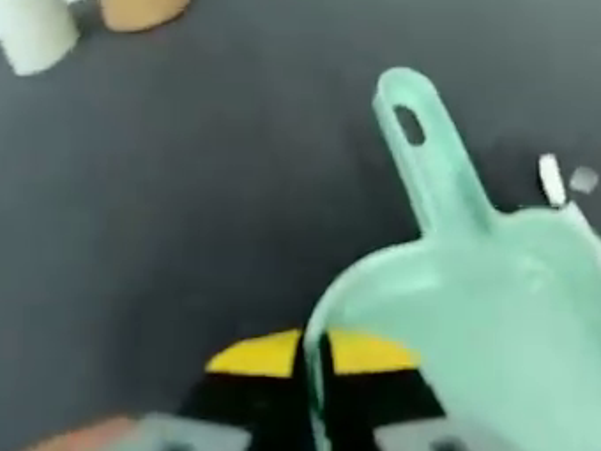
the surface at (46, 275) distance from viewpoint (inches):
6.2
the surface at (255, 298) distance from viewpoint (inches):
6.1
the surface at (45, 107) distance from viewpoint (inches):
9.0
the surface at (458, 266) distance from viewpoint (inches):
5.2
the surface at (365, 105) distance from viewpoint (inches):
8.5
